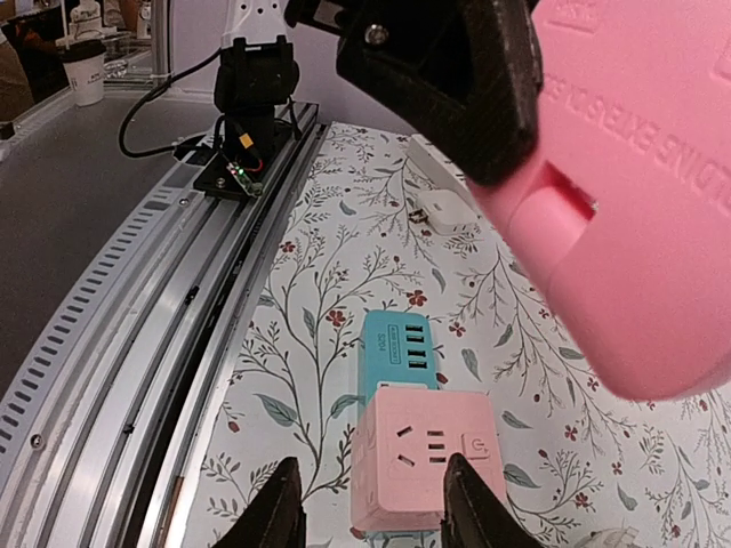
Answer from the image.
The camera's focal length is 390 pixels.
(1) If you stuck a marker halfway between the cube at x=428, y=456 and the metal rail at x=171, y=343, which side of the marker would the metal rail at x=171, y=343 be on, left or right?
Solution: left
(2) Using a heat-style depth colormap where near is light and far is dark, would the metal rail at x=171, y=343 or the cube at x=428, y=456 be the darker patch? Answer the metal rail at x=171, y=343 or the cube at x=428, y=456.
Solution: the metal rail
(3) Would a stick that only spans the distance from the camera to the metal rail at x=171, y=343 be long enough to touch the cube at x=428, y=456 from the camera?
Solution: yes
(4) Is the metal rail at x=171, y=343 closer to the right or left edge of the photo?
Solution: left
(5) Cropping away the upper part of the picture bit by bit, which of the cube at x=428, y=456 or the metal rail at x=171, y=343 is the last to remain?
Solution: the cube
